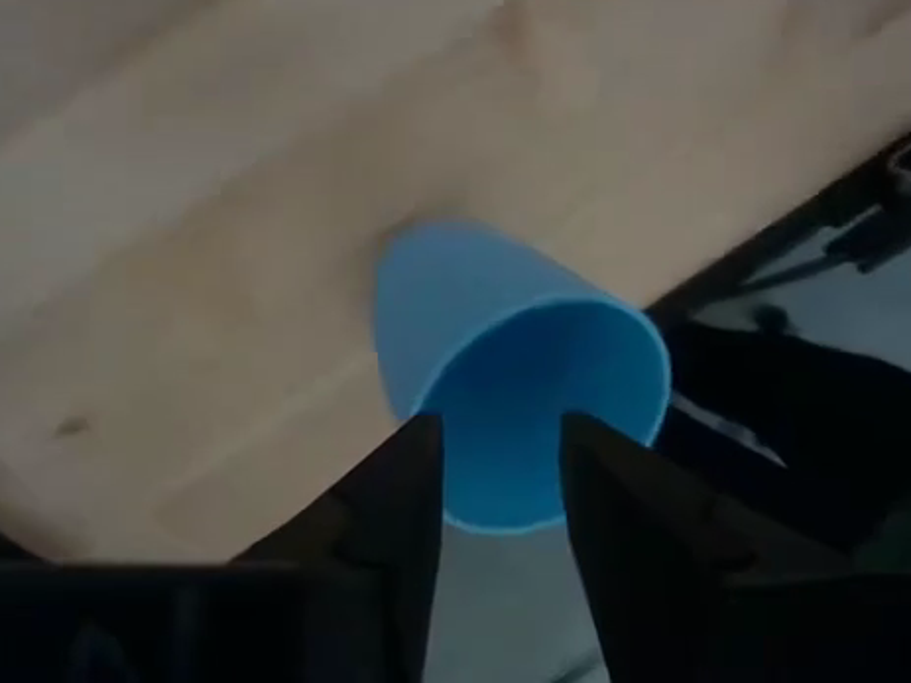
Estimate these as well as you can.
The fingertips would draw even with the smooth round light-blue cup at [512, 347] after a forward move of 12.2cm.
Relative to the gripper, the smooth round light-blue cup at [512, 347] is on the right.
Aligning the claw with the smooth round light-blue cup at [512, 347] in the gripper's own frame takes 1.4cm to the right and 2.9cm down.
